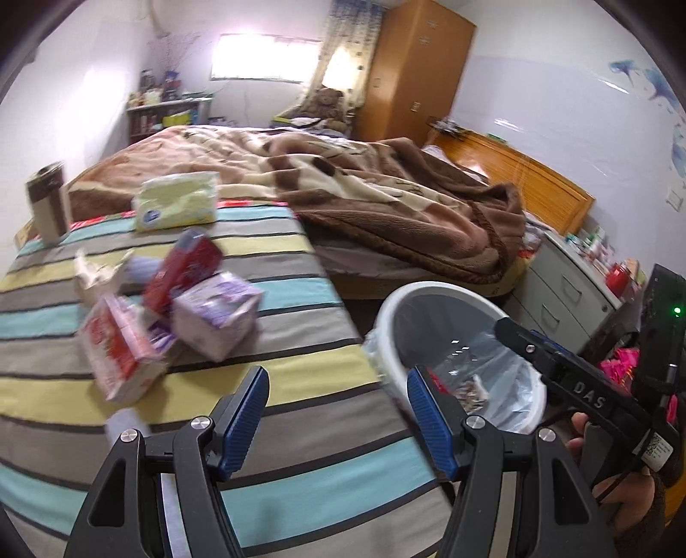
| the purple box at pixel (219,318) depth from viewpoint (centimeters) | 18 |
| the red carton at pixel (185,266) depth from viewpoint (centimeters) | 19 |
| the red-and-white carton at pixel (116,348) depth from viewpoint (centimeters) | 13 |
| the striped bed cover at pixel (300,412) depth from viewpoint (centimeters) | 19 |
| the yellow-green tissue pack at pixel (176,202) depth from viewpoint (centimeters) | 32 |
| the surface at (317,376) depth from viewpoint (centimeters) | 22 |
